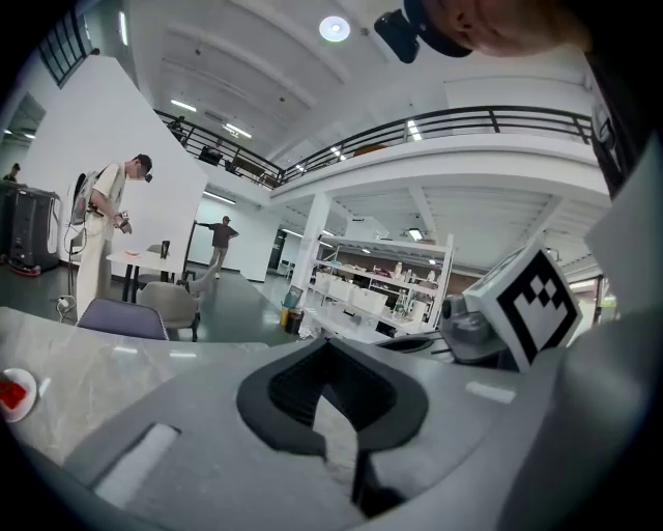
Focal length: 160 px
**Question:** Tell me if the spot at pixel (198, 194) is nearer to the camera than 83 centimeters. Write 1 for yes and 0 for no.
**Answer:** 0

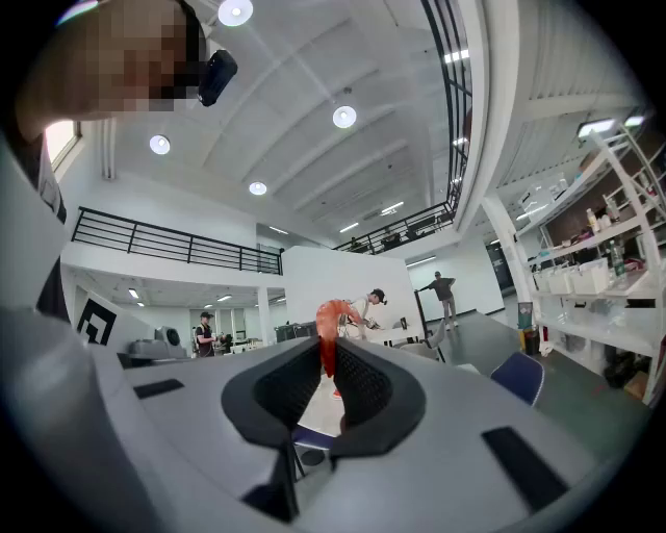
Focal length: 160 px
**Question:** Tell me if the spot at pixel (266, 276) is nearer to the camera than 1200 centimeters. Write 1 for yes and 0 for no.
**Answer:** 1

